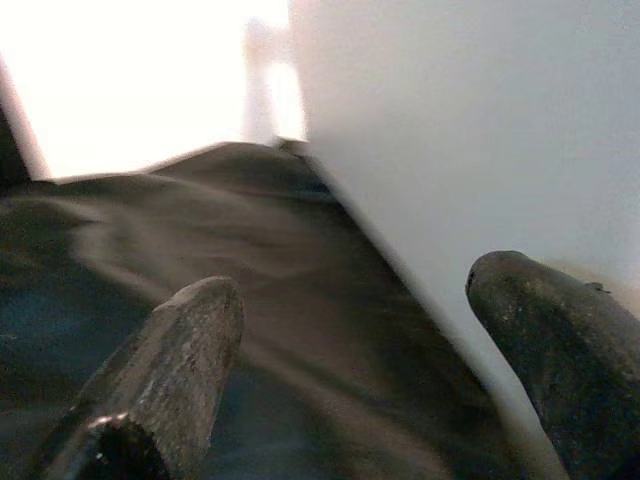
Find the distance between the spot at column 154, row 382 and the camera. (Unit: cm) Digits only.
Answer: 6.1
how far is the spot at column 345, row 360 from the spot at column 322, row 380 in real life
(Unit: cm) Digits only.
Answer: 1.7
Along the viewing direction, how far away is the spot at column 554, row 330 (cm)? Digits only.
Answer: 7.0
Measure the spot at column 154, row 382 to the spot at column 376, row 447, straight line. (Unit: cm) Digits only.
Answer: 11.0
Work out how far the spot at column 332, row 375 is from the camera's viewpoint. (Unit: cm) Digits only.
Answer: 17.8
Is it the spot at column 322, row 380 or the spot at column 376, row 447 that's closer to the camera?
Answer: spot at column 376, row 447
Guess how far the spot at column 345, row 360 is from the lens. (Unit: cm) Digits only.
Answer: 18.7
is the spot at column 209, row 382 further away than 3.4 centimeters from cam
Answer: yes
